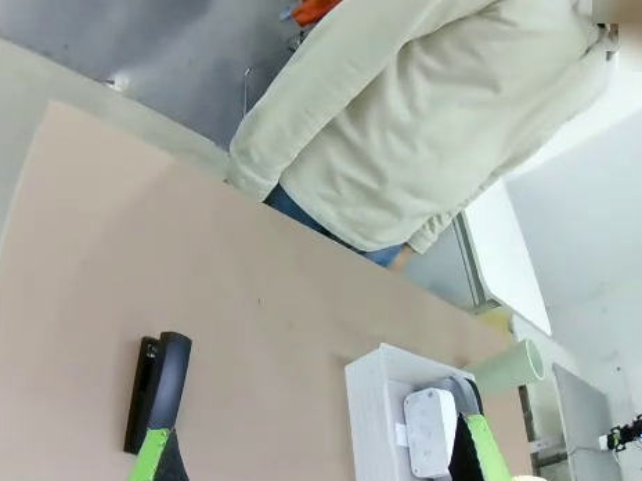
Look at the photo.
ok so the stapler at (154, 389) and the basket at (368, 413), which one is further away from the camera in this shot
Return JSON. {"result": "basket"}
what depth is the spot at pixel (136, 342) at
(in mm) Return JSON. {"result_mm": 472}
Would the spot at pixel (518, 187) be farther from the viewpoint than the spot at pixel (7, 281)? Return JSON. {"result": true}
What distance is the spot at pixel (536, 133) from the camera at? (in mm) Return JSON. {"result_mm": 760}
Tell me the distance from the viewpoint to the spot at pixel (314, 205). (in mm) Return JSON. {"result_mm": 823}
